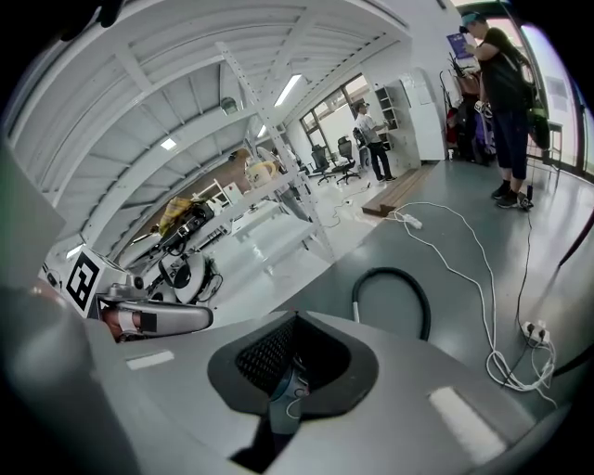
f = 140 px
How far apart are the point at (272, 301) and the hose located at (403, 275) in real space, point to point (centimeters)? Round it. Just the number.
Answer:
104
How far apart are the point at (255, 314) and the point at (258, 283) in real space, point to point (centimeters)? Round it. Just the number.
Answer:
40
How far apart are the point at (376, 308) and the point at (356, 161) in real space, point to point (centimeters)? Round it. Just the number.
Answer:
408
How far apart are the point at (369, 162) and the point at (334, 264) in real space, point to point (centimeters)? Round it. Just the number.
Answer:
276
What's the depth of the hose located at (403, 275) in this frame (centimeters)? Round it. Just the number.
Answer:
71
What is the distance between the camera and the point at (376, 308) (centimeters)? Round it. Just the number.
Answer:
67
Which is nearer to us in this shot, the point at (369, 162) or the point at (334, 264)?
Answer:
point at (334, 264)
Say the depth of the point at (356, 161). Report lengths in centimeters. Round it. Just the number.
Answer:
354
